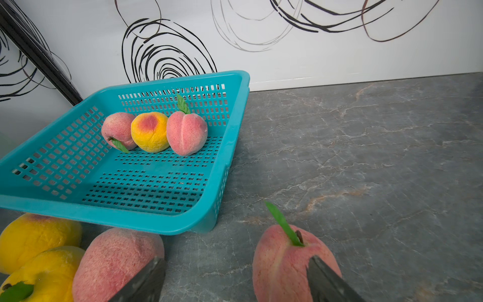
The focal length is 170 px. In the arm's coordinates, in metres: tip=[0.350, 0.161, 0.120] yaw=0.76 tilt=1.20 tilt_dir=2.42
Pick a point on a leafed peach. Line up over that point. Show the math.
Leafed peach: at (284, 261)
Where the gripper would land: (255, 269)
Error right in the image ≈ 0.025 m
Error up in the image ≈ 0.001 m
Image right, in the arm's axes = (cos(yaw), sin(yaw)) = (cos(0.76), sin(0.76)) = (0.725, 0.689)
Image up, in the arm's axes = (-sin(yaw), cos(yaw)) = (-0.689, 0.725)
Move = error right × image right + error up × image up = 0.025 × (0.725, 0.689) + 0.001 × (-0.689, 0.725) = (0.017, 0.018) m
Goal = tip + move = (0.350, 0.161) + (0.017, 0.018) = (0.367, 0.179) m
Distance to move = √(0.017² + 0.018²) = 0.025 m
Lined up already (within 0.02 m)? 0.025 ≥ 0.02, so no
